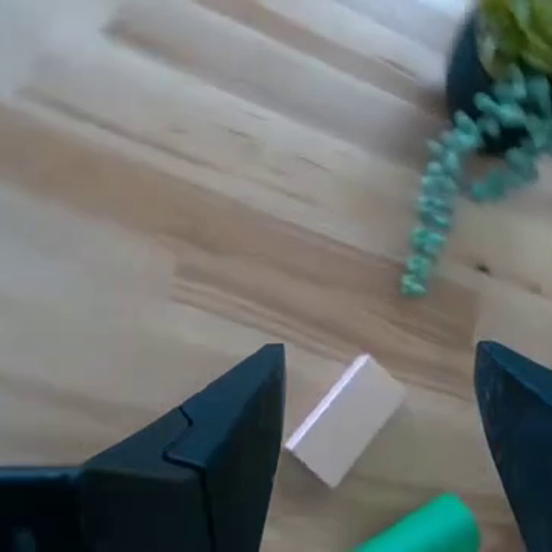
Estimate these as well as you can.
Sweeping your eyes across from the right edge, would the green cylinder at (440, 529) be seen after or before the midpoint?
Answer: Before.
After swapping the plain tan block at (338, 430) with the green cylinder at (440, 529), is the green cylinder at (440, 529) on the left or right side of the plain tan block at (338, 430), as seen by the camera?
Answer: Left.
